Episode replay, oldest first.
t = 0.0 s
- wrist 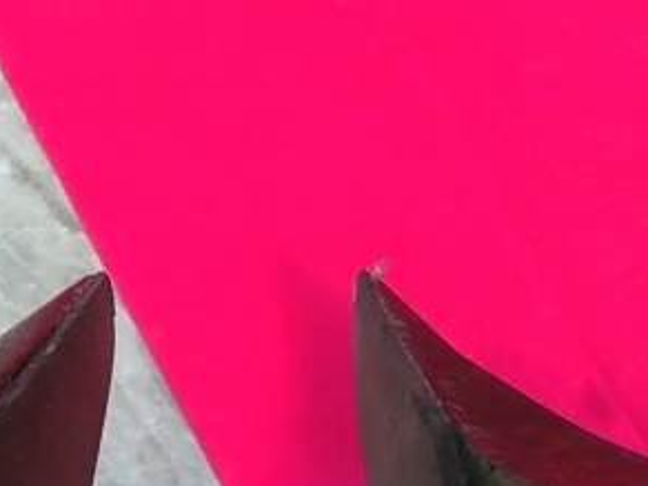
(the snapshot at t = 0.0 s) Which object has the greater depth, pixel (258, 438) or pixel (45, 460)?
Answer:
pixel (258, 438)
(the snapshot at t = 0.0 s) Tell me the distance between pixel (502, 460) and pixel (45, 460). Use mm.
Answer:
57
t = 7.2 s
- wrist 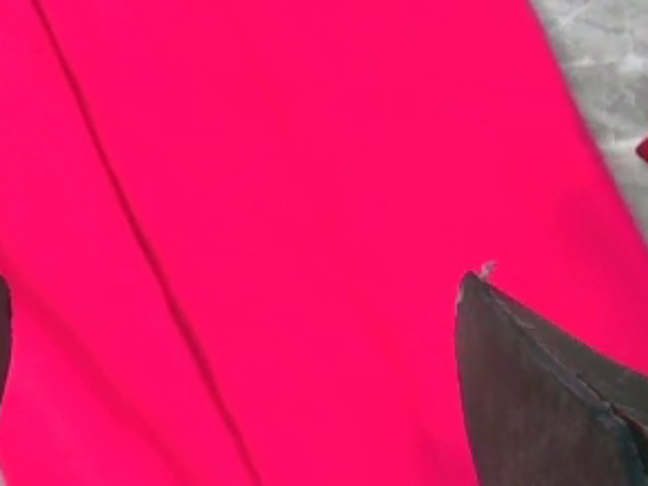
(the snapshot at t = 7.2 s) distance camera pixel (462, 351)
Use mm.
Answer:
145
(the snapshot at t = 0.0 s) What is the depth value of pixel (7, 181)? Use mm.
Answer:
218
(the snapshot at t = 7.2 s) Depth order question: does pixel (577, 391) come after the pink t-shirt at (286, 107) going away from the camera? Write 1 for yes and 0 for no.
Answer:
0
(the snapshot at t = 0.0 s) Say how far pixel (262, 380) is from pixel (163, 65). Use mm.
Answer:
85
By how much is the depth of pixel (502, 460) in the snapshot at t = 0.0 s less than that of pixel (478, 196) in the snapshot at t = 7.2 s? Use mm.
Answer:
230
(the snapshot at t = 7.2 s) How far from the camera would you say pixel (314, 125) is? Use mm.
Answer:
314
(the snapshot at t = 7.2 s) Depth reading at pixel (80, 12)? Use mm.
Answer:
329
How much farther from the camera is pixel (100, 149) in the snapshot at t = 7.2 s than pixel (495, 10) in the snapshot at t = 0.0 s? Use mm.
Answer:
120
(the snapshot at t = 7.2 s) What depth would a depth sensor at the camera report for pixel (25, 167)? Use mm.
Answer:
333
